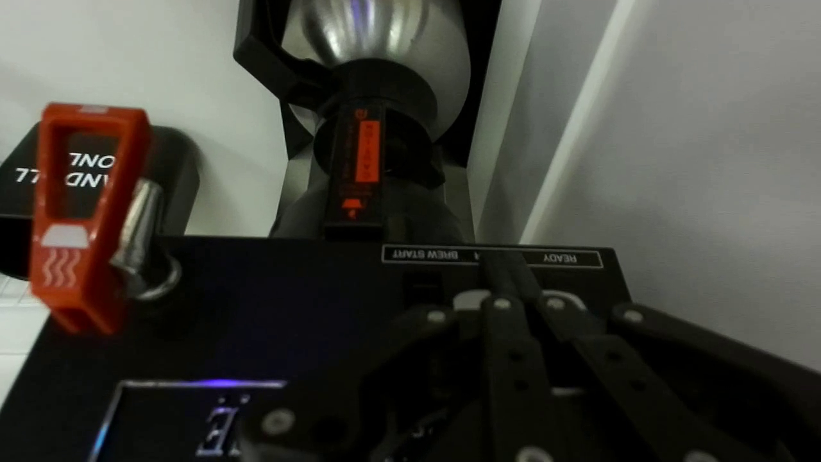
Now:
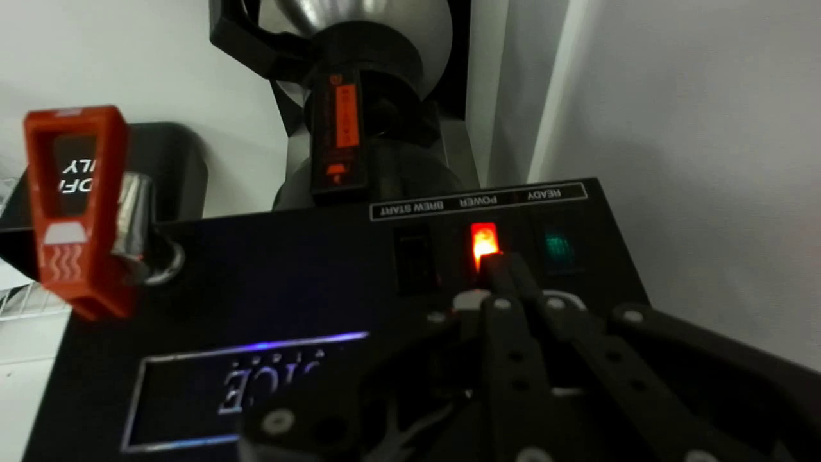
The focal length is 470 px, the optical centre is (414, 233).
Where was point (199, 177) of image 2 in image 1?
[190, 187]
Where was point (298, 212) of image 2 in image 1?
[306, 243]
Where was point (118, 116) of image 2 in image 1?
[145, 121]
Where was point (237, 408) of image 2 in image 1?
[218, 450]
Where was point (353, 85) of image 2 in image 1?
[377, 122]
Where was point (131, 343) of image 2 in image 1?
[109, 362]
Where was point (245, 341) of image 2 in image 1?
[236, 375]
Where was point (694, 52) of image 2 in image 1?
[712, 138]
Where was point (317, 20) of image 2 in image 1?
[340, 53]
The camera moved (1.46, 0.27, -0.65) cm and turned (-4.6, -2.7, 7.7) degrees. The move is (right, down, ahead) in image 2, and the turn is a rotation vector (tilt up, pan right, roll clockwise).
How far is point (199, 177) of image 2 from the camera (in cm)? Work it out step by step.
In image 1: (190, 187)
Lens distortion: small
Without the rotation = (190, 187) rotated by (4.6, 2.7, -7.7) degrees = (208, 179)
Disparity in x = 208 - 199 = 9 px, too small to triangulate
Depth by eye ≈ 61.0 cm
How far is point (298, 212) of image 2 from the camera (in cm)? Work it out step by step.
In image 1: (306, 243)
Lens distortion: small
Without the rotation = (306, 243) rotated by (4.6, 2.7, -7.7) degrees = (329, 218)
Disparity in x = 329 - 298 = 31 px
Pixels from centre = 329 - 414 = -85 px
Depth = (focal length × move right - pixels from centre × move ahead) / disparity = (470 × 1.46 - (-85) × (-0.65)) / 31 = (686.2 - 55.25) / 31 = 630.95 / 31 = 20.4 cm
